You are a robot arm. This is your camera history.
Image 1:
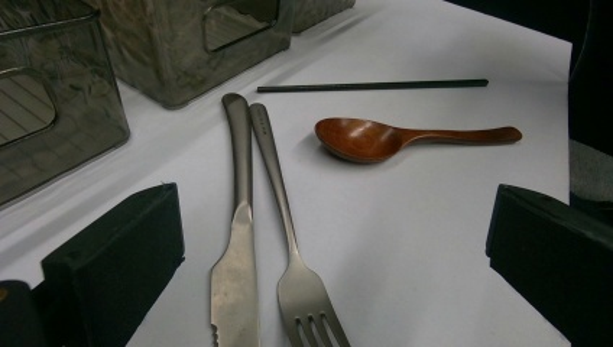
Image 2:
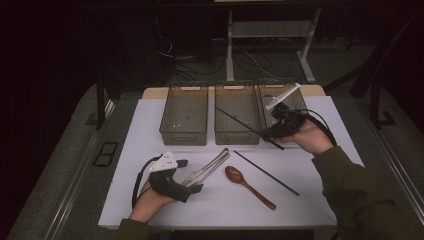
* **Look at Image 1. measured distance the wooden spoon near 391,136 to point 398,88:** 92 millimeters
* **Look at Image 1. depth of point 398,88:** 294 millimeters
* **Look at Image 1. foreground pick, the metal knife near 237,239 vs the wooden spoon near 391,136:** The metal knife
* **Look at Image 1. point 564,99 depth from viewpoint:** 333 millimeters
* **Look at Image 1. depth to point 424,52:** 355 millimeters
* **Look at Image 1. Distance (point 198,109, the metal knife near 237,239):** 113 millimeters
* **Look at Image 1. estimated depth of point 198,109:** 229 millimeters
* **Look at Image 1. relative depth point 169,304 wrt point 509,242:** 62 millimeters
